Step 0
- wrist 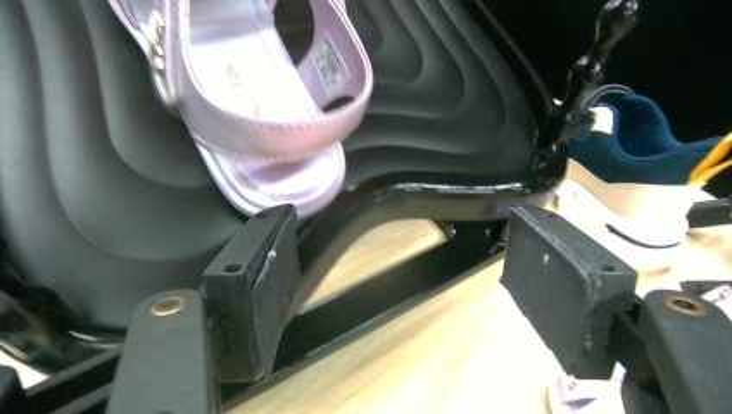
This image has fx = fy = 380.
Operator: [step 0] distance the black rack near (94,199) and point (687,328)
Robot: 6.7 inches
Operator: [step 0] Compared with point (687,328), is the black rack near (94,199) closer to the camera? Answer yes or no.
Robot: no
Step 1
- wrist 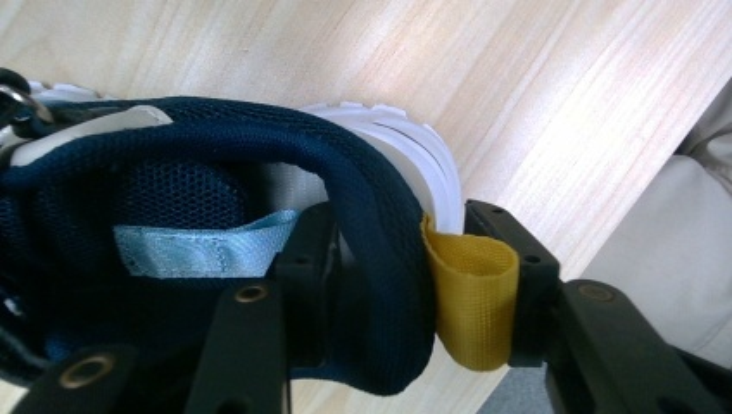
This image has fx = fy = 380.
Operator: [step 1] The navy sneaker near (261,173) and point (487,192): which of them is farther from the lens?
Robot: point (487,192)
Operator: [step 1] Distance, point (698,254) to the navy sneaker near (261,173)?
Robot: 13.4 inches
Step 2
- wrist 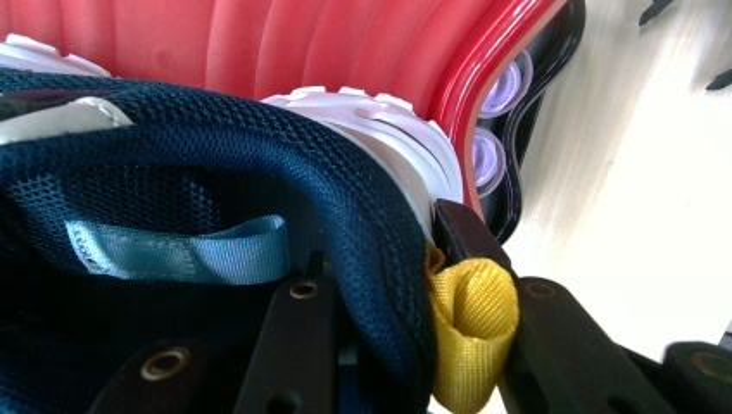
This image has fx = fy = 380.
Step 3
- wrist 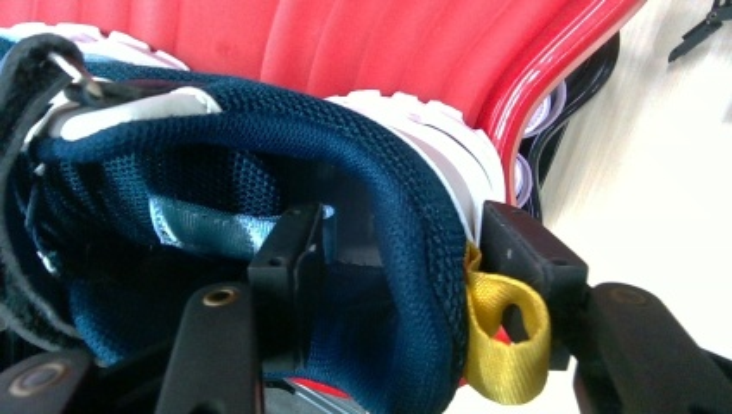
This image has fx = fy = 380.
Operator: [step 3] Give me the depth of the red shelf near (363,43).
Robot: 6.0 inches
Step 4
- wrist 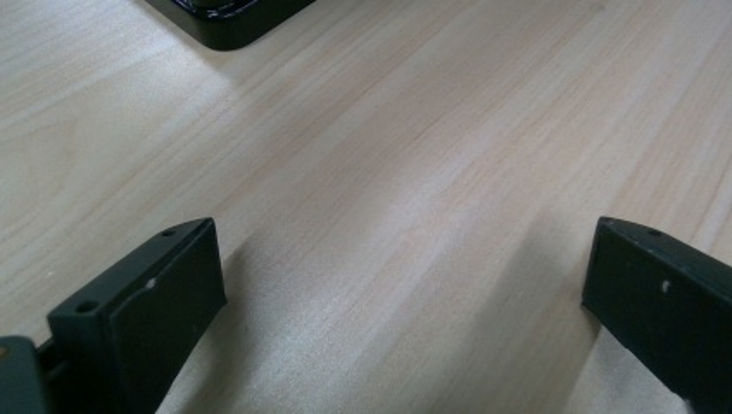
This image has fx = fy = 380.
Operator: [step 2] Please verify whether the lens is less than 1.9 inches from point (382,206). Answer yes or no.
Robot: no
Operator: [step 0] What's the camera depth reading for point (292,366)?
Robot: 8.2 inches
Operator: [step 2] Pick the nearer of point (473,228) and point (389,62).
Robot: point (473,228)
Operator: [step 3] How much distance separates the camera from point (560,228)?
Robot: 16.9 inches
